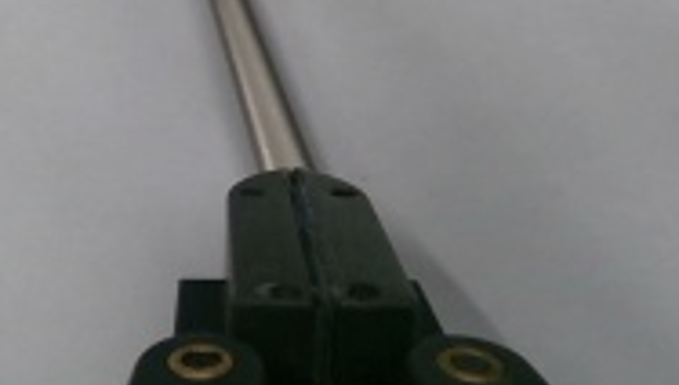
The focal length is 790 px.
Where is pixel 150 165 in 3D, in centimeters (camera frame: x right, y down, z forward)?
(-2.9, -0.4, 11.8)

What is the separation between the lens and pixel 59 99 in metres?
0.119

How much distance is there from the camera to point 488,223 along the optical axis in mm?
120

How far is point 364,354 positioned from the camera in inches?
2.83

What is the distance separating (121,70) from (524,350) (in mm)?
73

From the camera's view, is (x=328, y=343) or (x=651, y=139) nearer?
(x=328, y=343)

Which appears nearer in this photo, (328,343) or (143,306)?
(328,343)

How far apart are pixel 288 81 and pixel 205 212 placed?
0.025 metres

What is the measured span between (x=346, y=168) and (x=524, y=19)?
0.039 meters

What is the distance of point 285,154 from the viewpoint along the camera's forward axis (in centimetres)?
12.0

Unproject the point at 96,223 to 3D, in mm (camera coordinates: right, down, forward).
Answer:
(-36, 5, 114)

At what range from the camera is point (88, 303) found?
0.110 metres

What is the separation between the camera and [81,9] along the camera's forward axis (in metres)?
0.125

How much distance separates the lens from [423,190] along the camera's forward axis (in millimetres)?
121

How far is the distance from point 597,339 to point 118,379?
0.066 m

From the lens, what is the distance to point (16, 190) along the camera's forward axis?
0.374ft

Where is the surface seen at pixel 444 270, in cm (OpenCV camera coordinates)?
(1.4, 1.1, 11.7)

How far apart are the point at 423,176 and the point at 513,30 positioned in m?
0.029

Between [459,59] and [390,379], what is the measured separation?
0.069 meters

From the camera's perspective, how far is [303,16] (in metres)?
0.128
